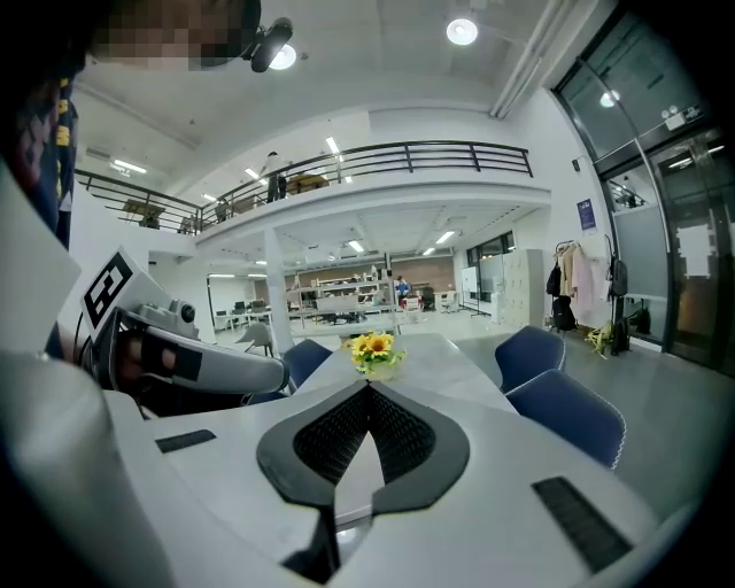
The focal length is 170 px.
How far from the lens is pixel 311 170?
2839mm

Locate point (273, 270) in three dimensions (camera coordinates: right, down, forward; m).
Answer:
(-1.702, -0.489, 2.878)

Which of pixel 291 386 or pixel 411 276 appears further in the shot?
pixel 411 276

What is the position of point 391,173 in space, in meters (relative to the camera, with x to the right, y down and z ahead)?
(0.374, -2.056, 2.513)

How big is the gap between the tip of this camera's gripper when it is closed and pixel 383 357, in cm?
49.3

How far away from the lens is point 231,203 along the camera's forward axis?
3075 millimetres

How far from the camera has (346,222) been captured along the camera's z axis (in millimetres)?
3431

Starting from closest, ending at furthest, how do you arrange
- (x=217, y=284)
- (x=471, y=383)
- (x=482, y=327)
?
(x=471, y=383)
(x=482, y=327)
(x=217, y=284)

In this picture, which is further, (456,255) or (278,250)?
(456,255)

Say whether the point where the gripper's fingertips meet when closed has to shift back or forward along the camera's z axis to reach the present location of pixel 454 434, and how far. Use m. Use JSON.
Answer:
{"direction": "back", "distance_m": 0.056}

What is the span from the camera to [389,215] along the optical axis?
3378mm

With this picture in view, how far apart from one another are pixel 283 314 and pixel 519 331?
3150mm

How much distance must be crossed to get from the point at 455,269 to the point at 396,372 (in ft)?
19.287

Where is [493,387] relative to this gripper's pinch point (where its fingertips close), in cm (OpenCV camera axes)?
(40.2, 23.2, 33.7)

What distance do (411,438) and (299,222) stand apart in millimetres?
3422

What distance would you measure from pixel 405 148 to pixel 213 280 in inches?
265.13

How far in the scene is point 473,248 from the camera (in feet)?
17.550

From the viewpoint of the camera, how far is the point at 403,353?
0.610m

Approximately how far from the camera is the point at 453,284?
18.562 ft

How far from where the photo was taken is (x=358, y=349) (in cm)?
61.4

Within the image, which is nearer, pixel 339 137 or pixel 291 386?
pixel 291 386

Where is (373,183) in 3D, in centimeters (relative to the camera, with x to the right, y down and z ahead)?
(8.6, -184.3, 249.3)

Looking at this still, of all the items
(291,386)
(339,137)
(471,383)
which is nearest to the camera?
(471,383)

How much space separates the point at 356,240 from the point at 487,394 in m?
4.342

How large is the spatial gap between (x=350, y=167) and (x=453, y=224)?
287.6 cm

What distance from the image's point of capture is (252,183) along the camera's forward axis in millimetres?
2910

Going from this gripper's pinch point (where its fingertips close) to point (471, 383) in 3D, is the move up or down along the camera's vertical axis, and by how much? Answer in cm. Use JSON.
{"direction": "down", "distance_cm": 23.3}
